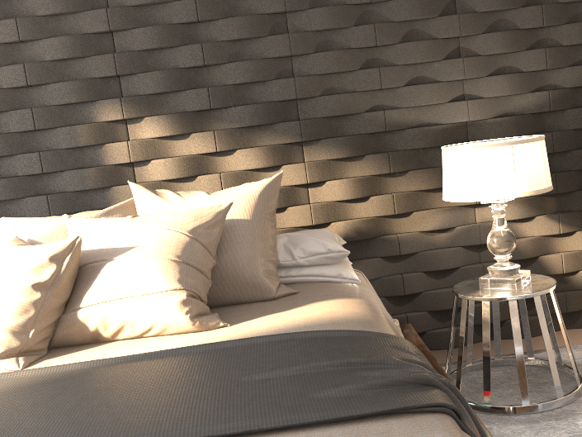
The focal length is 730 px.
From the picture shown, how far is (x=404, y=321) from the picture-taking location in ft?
11.5

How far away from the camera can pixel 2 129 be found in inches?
134

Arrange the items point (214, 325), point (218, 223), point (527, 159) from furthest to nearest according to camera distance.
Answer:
point (527, 159), point (218, 223), point (214, 325)

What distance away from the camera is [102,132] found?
3405mm

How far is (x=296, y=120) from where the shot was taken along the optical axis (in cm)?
345

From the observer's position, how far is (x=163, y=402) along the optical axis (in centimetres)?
176

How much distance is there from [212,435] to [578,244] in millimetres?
2537

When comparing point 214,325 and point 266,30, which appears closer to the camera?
point 214,325

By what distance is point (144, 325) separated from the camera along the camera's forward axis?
2419 mm

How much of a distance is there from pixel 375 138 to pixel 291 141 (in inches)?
15.7

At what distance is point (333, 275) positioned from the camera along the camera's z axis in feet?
9.90

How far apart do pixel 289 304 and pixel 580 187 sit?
172 cm

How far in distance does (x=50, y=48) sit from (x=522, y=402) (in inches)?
101

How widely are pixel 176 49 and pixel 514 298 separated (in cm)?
187

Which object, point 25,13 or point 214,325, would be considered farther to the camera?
point 25,13

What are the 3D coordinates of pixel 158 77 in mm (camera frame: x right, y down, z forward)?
(-604, -644, 3366)

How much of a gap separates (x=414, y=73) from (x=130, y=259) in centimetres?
169

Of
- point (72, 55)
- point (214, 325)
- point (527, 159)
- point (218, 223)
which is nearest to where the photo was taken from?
point (214, 325)

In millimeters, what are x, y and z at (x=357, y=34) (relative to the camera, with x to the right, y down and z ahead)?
(313, -855, 3379)

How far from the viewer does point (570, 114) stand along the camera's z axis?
3445mm

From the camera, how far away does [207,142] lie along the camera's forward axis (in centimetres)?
341

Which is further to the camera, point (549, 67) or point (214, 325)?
point (549, 67)

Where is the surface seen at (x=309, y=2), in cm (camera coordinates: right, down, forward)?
(9, -100, 337)
